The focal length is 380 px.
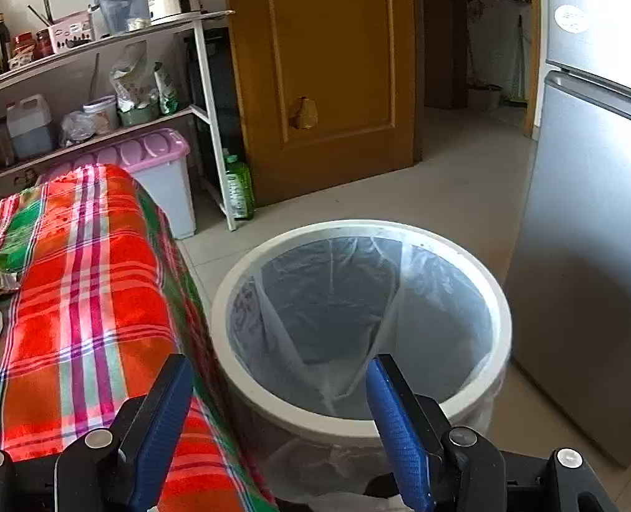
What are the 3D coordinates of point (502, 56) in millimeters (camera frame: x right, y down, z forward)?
(1673, -1734, 2756)

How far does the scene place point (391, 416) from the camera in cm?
9.3

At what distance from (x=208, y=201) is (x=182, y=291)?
3.768ft

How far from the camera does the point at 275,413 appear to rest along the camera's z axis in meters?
0.217

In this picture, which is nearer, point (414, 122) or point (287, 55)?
point (287, 55)

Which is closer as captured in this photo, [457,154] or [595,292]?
[595,292]

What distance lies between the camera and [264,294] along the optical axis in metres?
0.364

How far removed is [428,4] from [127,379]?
9.283 feet

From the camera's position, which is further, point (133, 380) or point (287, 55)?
point (287, 55)

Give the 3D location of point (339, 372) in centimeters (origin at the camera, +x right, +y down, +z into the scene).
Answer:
(3.1, 14.0, 45.2)

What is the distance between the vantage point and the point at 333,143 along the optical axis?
1.413 m

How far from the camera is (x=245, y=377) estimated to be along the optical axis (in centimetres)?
24.1

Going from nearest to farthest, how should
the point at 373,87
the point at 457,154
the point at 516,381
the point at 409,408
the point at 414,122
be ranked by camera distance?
the point at 409,408, the point at 516,381, the point at 373,87, the point at 414,122, the point at 457,154

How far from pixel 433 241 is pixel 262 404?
0.227 metres

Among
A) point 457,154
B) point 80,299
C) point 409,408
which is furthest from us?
point 457,154

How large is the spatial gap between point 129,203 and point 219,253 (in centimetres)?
80.4

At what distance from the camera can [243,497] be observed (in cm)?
15.1

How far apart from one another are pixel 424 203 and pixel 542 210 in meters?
0.814

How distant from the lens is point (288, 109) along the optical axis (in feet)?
4.156

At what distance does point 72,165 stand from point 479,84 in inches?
114.61

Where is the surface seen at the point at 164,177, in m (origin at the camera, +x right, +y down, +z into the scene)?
(-0.453, -0.241, 1.084)

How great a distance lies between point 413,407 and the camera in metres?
0.090

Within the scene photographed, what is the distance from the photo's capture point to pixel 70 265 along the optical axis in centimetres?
27.4
